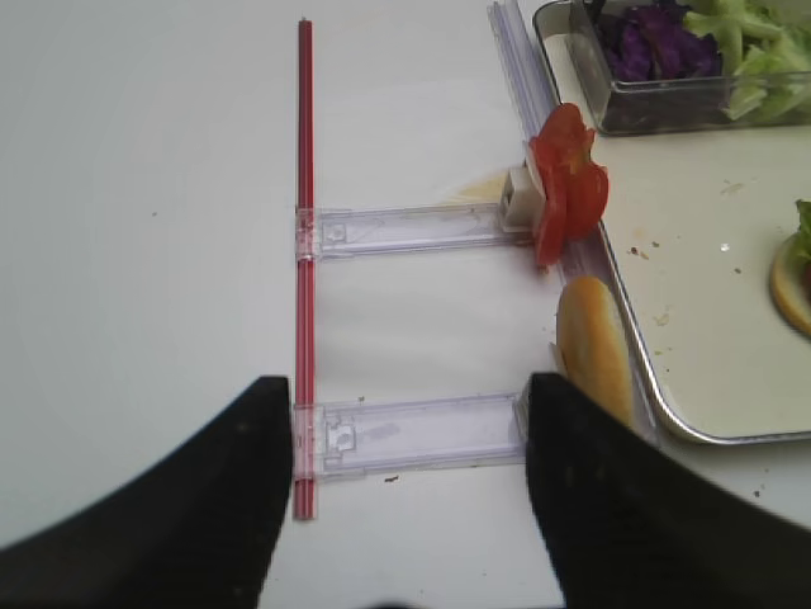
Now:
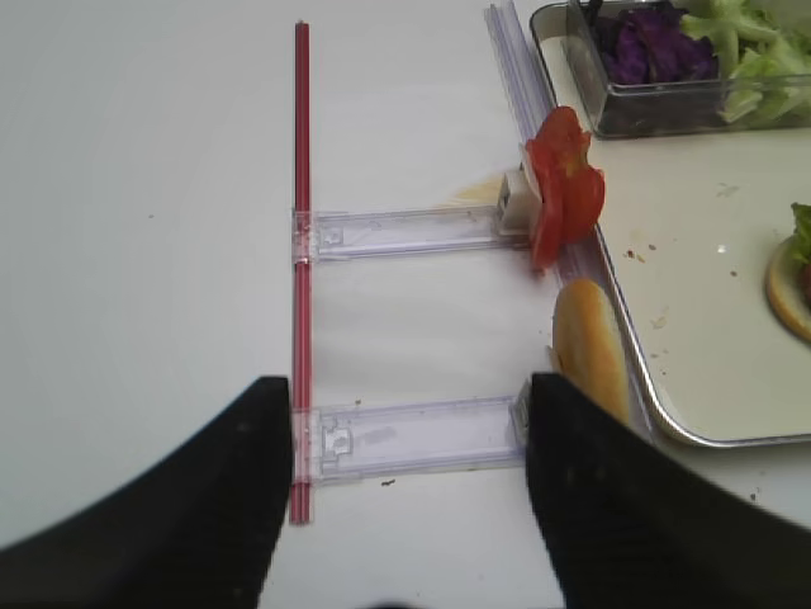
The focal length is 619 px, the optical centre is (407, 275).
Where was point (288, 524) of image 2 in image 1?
[291, 521]
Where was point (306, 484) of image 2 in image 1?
[309, 480]
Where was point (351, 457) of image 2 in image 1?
[355, 453]
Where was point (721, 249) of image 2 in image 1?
[725, 247]
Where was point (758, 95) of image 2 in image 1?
[762, 92]
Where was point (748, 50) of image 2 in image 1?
[752, 47]
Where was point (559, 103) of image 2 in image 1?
[563, 100]
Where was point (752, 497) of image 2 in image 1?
[755, 495]
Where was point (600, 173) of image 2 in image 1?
[603, 170]
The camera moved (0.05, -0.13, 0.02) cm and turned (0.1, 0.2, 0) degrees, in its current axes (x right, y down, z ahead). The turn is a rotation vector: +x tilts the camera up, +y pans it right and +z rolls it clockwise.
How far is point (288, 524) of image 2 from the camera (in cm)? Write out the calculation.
In image 1: (291, 521)
Lens distortion: small
Corrected for the turn = (291, 521) rotated by (-0.1, -0.2, 0) degrees = (289, 522)
Parallax in y = 522 − 524 = -2 px, too small to triangulate
Depth ≈ 30.8 cm
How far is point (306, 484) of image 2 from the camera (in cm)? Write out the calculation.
In image 1: (309, 480)
Lens distortion: small
Corrected for the turn = (309, 480) rotated by (-0.1, -0.2, 0) degrees = (307, 481)
Parallax in y = 481 − 484 = -3 px, too small to triangulate
Depth ≈ 31.8 cm
